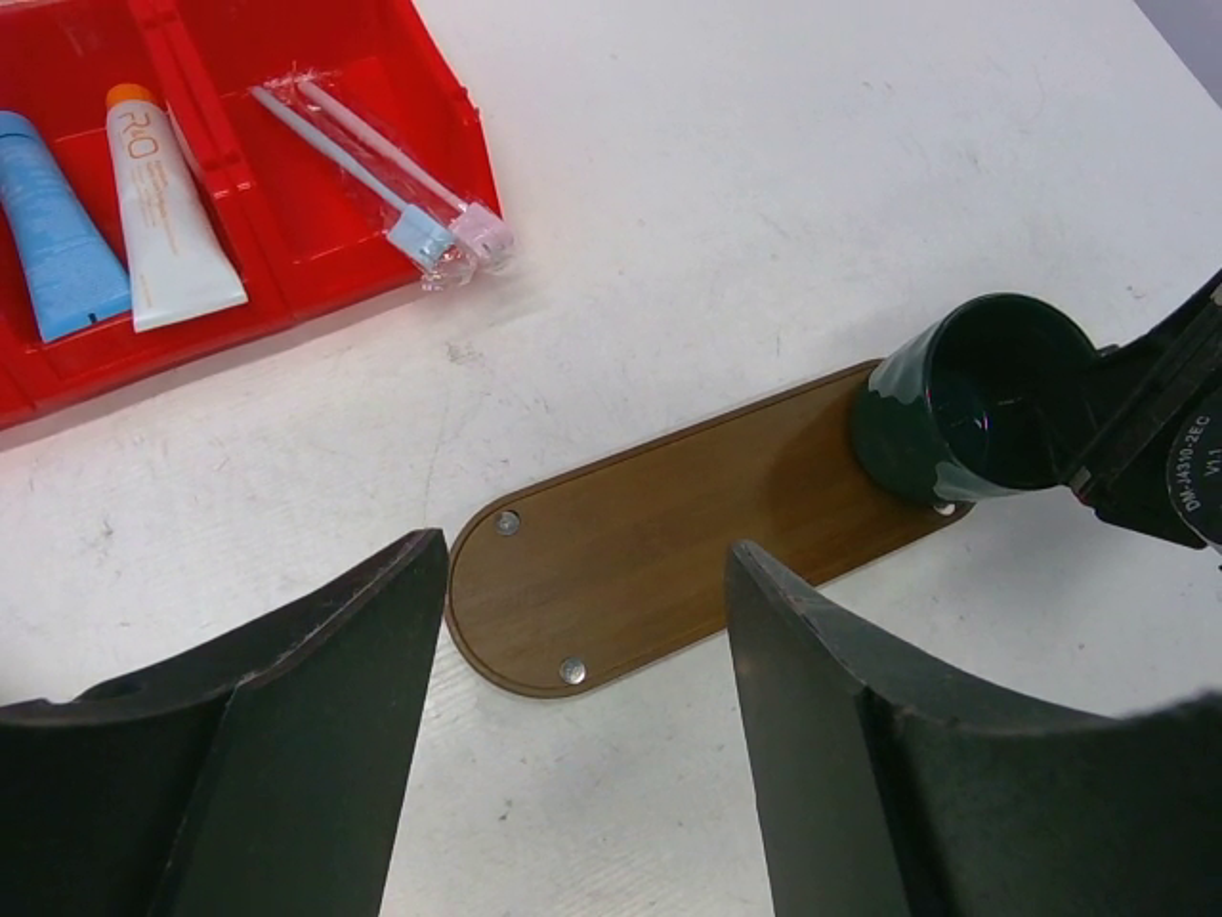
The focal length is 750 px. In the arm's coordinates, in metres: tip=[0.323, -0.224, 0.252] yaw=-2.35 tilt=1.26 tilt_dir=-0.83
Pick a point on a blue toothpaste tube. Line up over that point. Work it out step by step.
Blue toothpaste tube: pixel (79, 285)
Where the gripper would land: (523, 666)
Offset right in the picture ≈ -0.217 m
Offset up in the picture ≈ 0.162 m
Picture right, in the arm's axes = (cos(yaw), sin(yaw)) = (cos(-2.35), sin(-2.35)) = (-0.703, -0.711)
Picture up, in the arm's axes = (-sin(yaw), cos(yaw)) = (0.711, -0.703)
Move = offset right · picture right + offset up · picture up = -0.217 · (-0.703, -0.711) + 0.162 · (0.711, -0.703) = (0.268, 0.040) m
Goal = tip + move = (0.323, -0.224) + (0.268, 0.040) = (0.591, -0.184) m
Length of the move = √(0.268² + 0.040²) = 0.271 m
Lined up to begin with (within 0.02 m)? 0.271 ≥ 0.02, so no
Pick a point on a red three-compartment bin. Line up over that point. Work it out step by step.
Red three-compartment bin: pixel (312, 256)
Where the gripper would land: (523, 666)
Offset right in the picture ≈ -0.116 m
Offset up in the picture ≈ 0.187 m
Picture right, in the arm's axes = (cos(yaw), sin(yaw)) = (cos(-2.35), sin(-2.35)) = (-0.703, -0.711)
Picture up, in the arm's axes = (-sin(yaw), cos(yaw)) = (0.711, -0.703)
Move = offset right · picture right + offset up · picture up = -0.116 · (-0.703, -0.711) + 0.187 · (0.711, -0.703) = (0.215, -0.049) m
Goal = tip + move = (0.323, -0.224) + (0.215, -0.049) = (0.538, -0.273) m
Length of the move = √(0.215² + (-0.049)²) = 0.221 m
Lined up to begin with (within 0.02 m)? 0.221 ≥ 0.02, so no
